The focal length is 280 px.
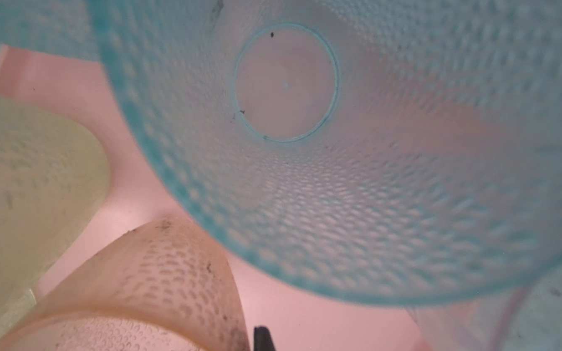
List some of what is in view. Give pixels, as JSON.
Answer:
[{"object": "peach glass", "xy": [125, 323]}]

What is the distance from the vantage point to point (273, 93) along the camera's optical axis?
14.0 centimetres

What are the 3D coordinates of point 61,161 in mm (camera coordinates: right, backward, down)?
(-78, -91, -5)

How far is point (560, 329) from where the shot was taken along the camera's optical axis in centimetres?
12.7

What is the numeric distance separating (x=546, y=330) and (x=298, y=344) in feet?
0.369

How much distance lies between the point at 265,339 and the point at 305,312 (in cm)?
9.1

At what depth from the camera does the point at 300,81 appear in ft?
0.462

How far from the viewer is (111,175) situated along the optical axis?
13.8cm

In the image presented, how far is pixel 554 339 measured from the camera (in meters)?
0.126

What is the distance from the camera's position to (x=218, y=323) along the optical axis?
0.073 meters

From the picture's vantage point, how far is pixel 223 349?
0.224ft

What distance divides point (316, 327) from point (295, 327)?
13 mm

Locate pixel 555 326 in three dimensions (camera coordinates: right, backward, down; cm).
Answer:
(11.0, -12.9, 5.7)

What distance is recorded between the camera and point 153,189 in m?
0.143
